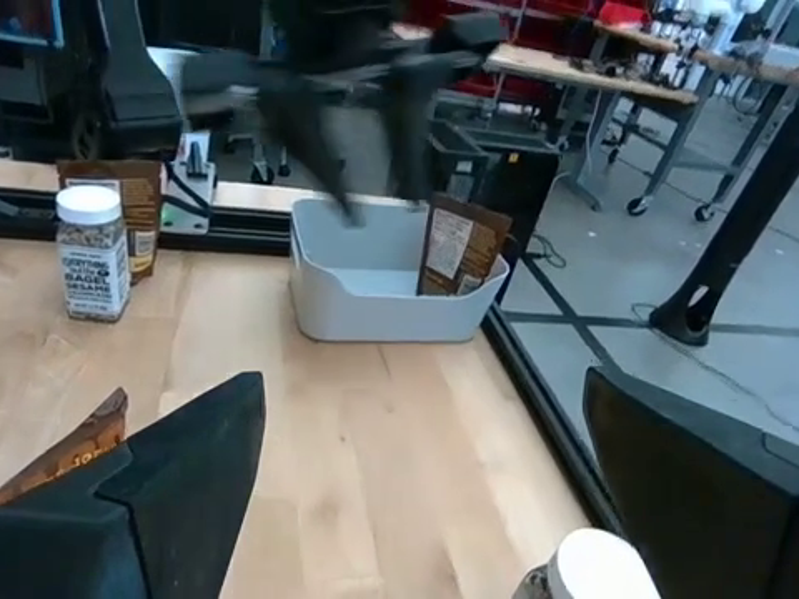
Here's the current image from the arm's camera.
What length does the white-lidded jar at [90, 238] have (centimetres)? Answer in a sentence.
I'd put the white-lidded jar at [90, 238] at 11.2 centimeters.
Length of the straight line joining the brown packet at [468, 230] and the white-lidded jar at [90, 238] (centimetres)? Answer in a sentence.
My estimate is 32.2 centimeters.
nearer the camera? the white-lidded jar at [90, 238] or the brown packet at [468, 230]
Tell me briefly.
The white-lidded jar, I think.
